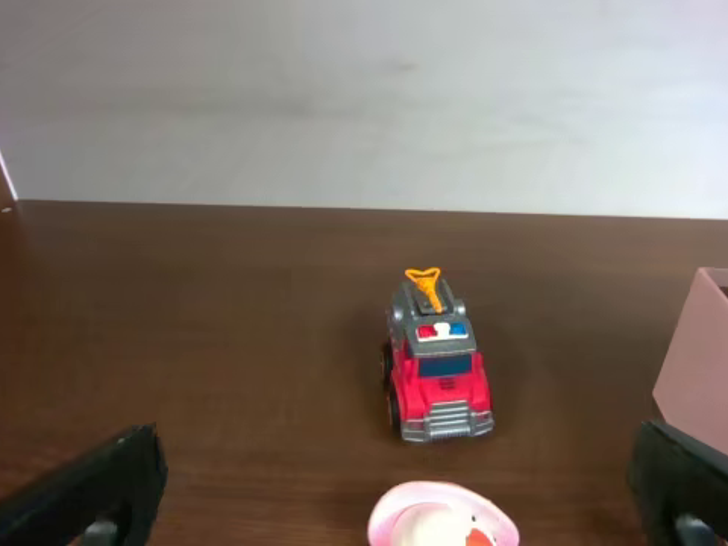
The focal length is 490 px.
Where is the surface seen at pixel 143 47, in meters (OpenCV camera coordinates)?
(-0.251, -0.257, 0.579)

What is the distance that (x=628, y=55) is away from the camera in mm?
503

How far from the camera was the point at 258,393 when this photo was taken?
1.143ft

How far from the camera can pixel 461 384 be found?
0.292 metres

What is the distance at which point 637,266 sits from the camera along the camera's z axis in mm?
480

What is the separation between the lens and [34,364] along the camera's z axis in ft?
1.261

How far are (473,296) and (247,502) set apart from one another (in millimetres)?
259

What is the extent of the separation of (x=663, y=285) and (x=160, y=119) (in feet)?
1.943

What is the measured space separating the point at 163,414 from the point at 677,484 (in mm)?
321

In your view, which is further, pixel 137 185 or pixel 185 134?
pixel 137 185

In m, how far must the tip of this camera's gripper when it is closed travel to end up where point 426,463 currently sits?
0.212

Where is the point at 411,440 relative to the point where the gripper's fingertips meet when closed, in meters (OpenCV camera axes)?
(0.022, 0.065, 0.194)

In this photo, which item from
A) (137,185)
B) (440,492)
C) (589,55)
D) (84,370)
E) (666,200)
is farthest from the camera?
(137,185)

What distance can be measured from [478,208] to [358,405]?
0.355m

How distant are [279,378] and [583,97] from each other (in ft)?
1.449

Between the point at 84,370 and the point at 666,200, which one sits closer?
the point at 84,370

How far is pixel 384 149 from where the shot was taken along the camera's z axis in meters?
0.592

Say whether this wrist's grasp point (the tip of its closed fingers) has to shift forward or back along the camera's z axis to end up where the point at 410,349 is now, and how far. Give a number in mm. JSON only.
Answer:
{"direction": "forward", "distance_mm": 200}

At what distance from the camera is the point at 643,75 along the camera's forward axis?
509mm

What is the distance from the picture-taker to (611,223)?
1.860ft

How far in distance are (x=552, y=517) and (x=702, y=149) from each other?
487 mm

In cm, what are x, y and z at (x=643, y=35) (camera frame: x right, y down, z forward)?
(29.4, -24.9, 49.2)

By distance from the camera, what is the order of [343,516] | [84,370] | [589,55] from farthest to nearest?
[589,55] → [84,370] → [343,516]

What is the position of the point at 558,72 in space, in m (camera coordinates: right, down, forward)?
(0.213, -0.220, 0.522)

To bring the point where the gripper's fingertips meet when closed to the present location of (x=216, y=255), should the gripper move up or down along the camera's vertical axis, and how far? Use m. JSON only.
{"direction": "up", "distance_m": 0.052}

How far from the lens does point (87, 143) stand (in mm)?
643

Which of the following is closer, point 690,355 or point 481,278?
point 690,355
